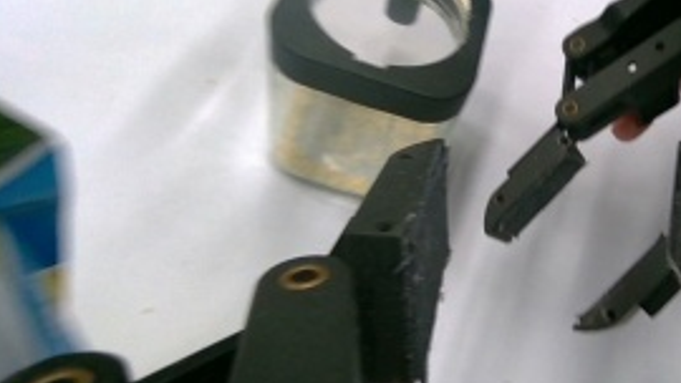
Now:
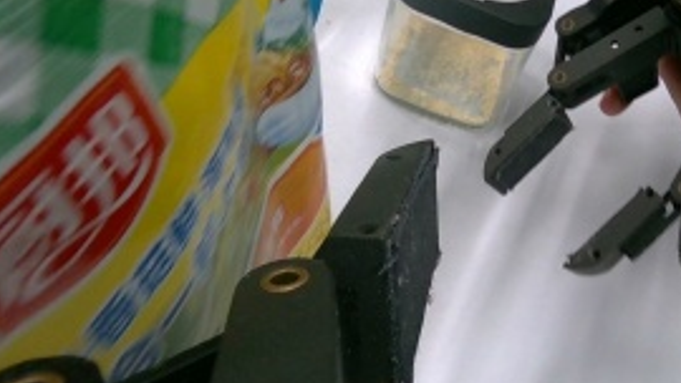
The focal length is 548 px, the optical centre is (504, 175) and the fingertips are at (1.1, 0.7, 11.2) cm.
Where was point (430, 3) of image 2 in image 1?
[318, 76]
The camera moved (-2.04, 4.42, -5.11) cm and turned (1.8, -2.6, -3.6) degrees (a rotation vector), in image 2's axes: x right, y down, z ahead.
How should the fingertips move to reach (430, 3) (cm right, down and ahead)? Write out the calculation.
Same point in image 1: (318, 76)
Lens distortion: small
Without the rotation = (318, 76) rotated by (-1.8, 2.6, 3.6) degrees = (352, 84)
Disparity in y = 84 − 3 = 81 px
Pixels from centre = 84 − 175 = -91 px
Depth = (focal length × move down − pixels from centre × move ahead) / disparity = (548 × 4.42 − (-91) × (-5.11)) / 81 = (2422.16 − 465.01) / 81 = 1957.15 / 81 = 24.2 cm
Right of the camera = (x − centre x) × depth / focal length = (430 − 504) × 24.2 / 548 = -3.3 cm
Down from the camera = (y − centre y) × depth / focal length = (3 − 175) × 24.2 / 548 = -7.6 cm
From the fingertips = (right, down, depth) − fingertips = (-3.3, -7.6, 24.2) − (1.1, 0.7, 11.2) = (-4.4, -8.3, 13.0) cm
Would closing now pinch that exact spot? no
